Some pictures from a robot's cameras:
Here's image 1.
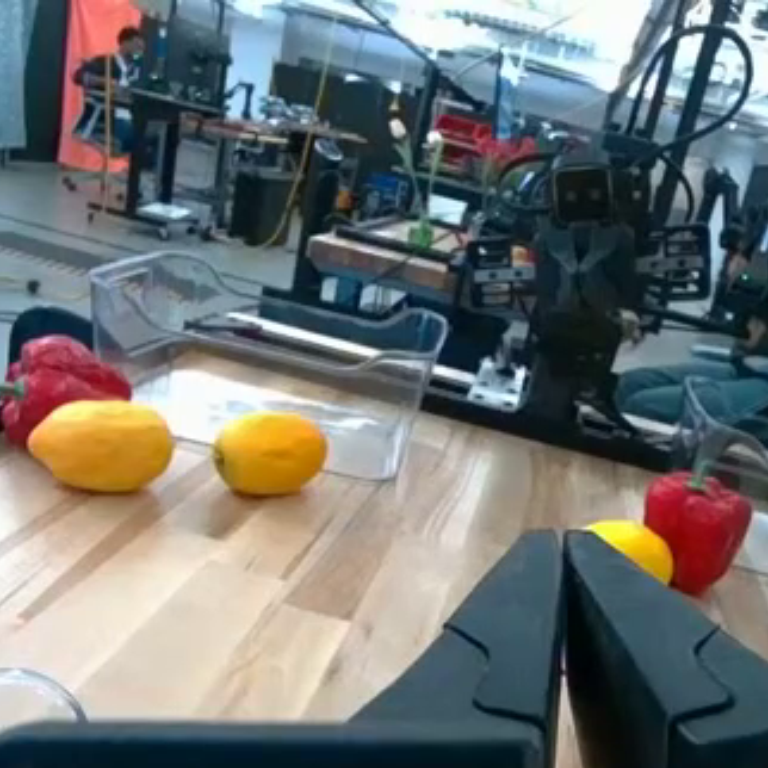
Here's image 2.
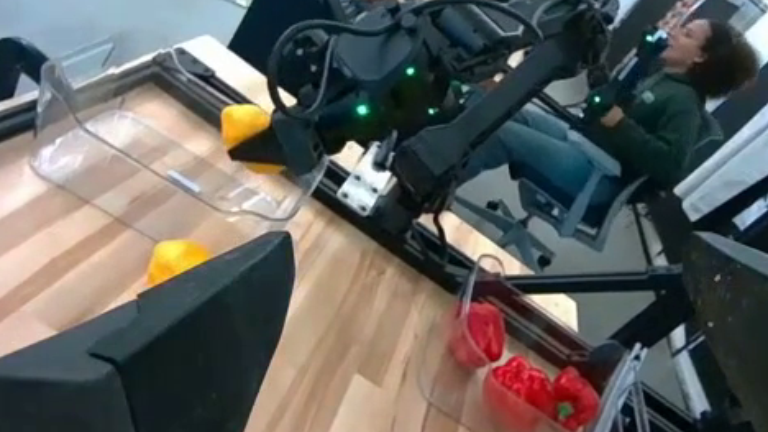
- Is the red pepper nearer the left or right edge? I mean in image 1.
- right
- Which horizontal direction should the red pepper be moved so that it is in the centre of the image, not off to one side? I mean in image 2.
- left
